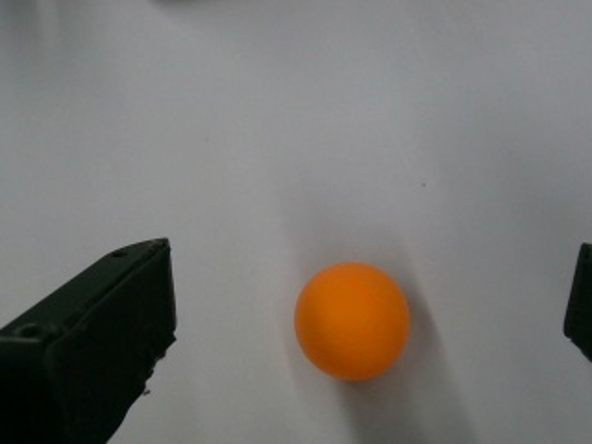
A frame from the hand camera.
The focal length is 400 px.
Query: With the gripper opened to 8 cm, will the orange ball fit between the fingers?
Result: Yes
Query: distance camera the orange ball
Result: I'd say 12.4 cm.
